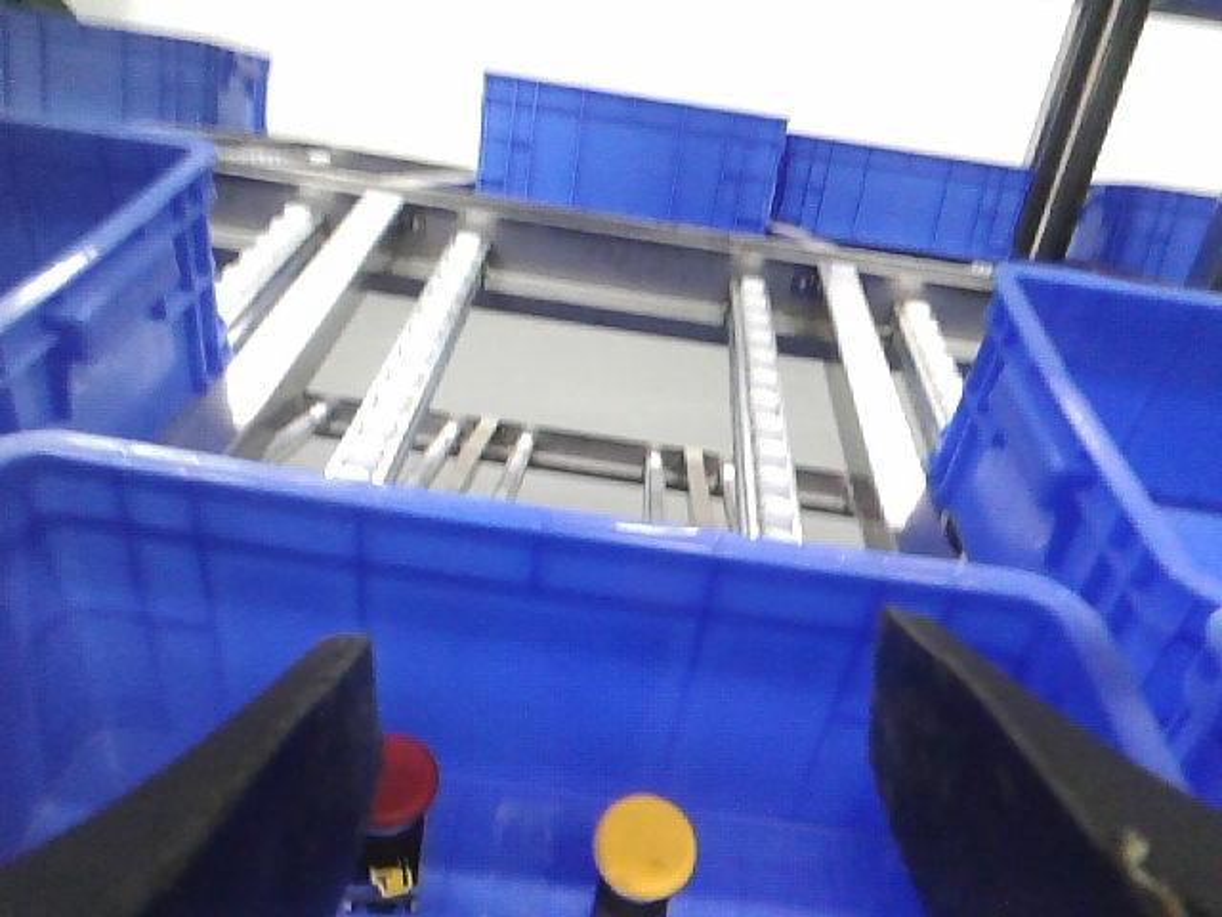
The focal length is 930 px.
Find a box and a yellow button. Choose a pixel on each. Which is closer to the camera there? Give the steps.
Box: at (579, 660), depth ≈ 38.3 cm
Yellow button: at (646, 835), depth ≈ 33.9 cm
Compare the depths: 33.9 < 38.3
Closer to the camera: yellow button
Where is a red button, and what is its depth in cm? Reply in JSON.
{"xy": [409, 782], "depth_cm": 34.8}
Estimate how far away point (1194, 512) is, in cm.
68.4
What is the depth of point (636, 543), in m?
0.346
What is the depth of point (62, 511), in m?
0.356
